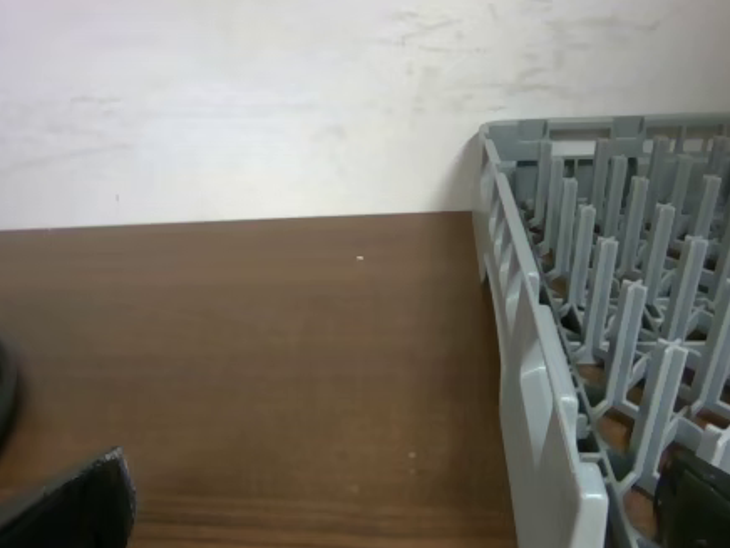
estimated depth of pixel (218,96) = 22.4in
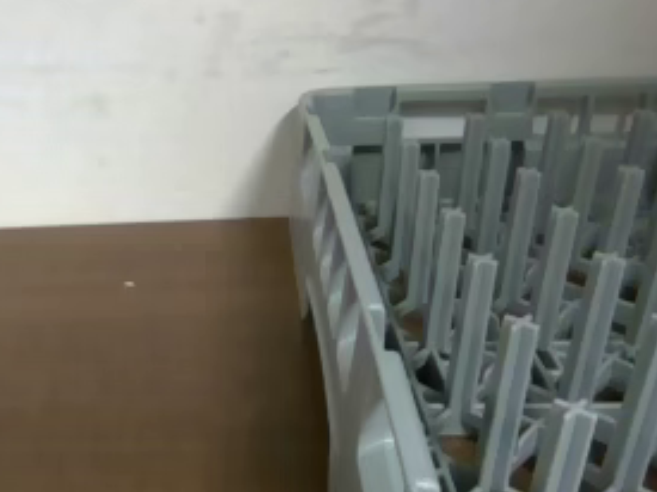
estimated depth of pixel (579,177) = 23.6in
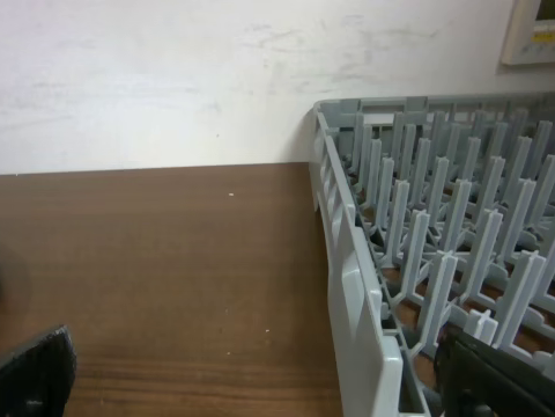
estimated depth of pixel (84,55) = 20.7in
